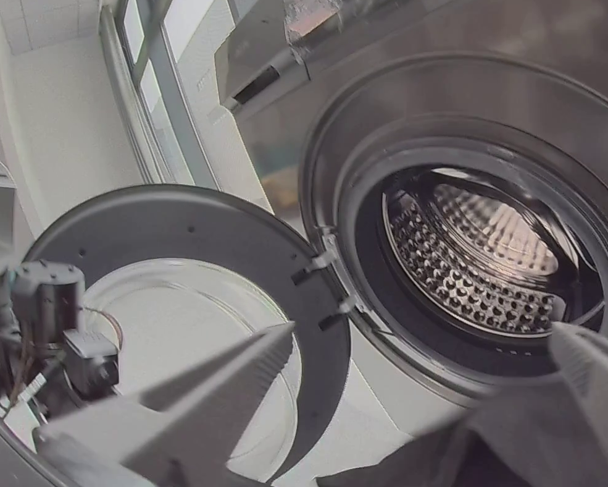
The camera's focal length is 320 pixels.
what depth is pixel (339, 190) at The camera is 36.9 cm from pixel (339, 190).
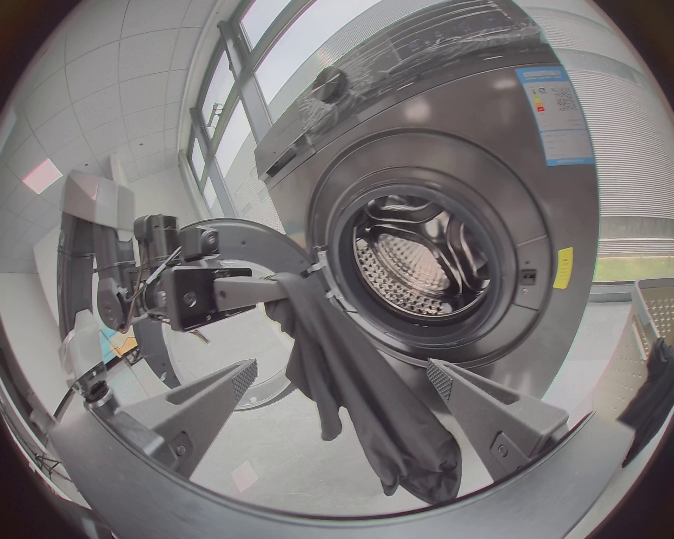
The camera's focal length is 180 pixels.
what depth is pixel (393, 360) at The camera is 42.0 cm from pixel (393, 360).
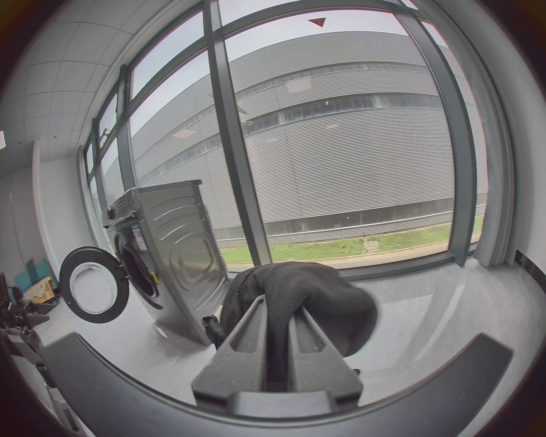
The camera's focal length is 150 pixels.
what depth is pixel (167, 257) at The camera is 51.0 cm from pixel (167, 257).
